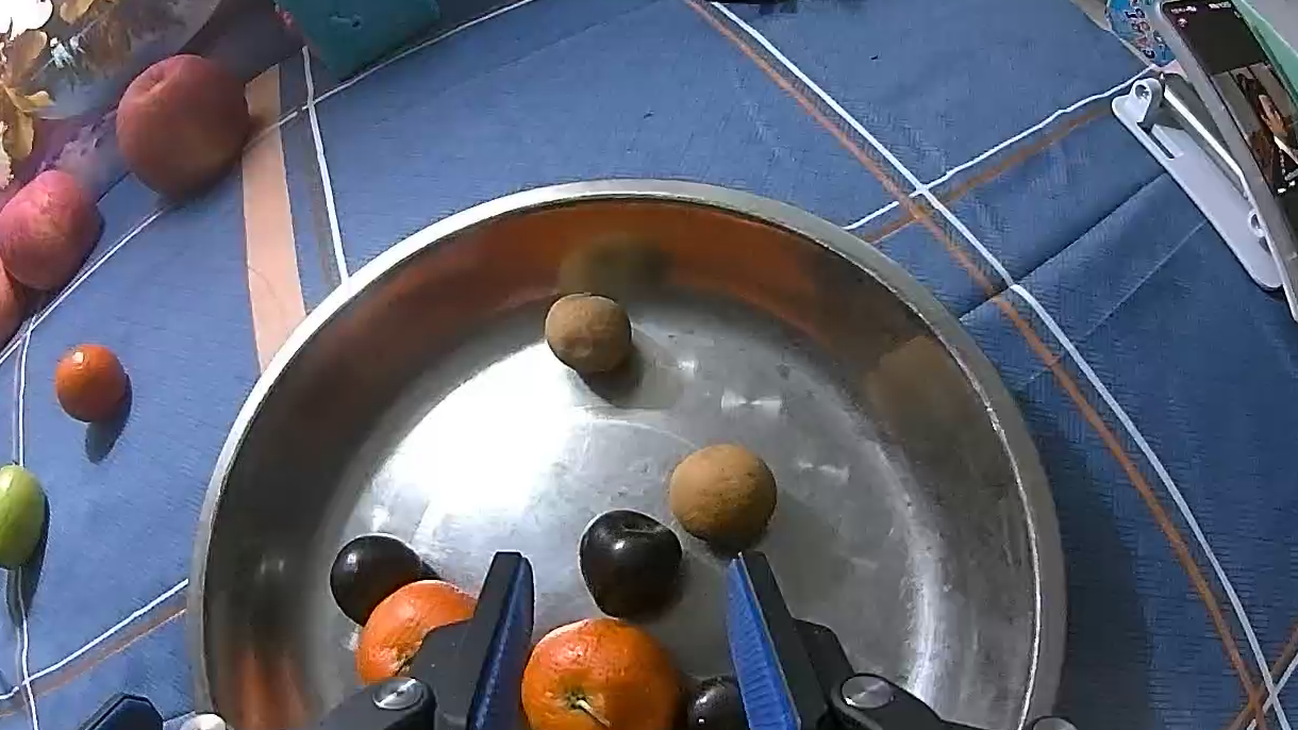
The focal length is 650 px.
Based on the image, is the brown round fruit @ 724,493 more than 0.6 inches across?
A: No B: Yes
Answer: B
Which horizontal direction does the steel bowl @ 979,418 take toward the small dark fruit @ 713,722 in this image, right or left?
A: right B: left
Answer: B
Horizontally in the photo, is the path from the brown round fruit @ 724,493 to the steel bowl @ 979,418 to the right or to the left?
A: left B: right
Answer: B
